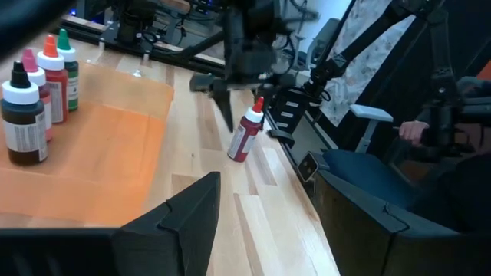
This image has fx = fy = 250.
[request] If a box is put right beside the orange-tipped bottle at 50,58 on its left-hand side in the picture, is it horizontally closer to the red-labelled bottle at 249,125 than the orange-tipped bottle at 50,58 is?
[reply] no
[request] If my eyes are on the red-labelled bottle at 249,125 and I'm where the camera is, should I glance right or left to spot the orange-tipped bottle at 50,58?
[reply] left
